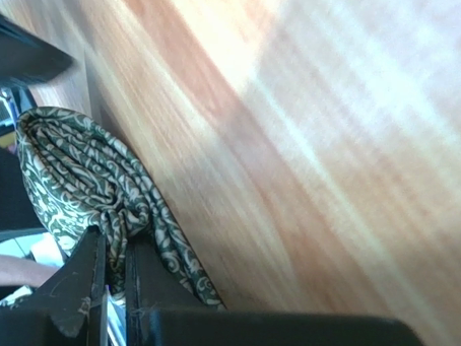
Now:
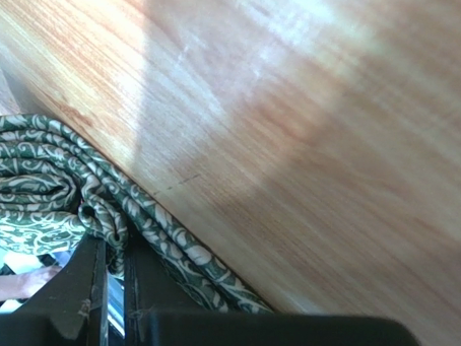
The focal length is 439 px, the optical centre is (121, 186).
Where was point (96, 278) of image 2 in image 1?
on the gripper
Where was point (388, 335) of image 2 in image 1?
on the gripper
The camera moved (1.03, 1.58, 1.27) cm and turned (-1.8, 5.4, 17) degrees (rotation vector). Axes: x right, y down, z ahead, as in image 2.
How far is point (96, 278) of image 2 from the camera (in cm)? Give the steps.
Same point in image 1: it moves with the camera, so can't triangulate
Estimated depth ≈ 9.8 cm
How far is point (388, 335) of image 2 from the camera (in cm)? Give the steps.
Same point in image 1: it moves with the camera, so can't triangulate
Estimated depth ≈ 3.4 cm
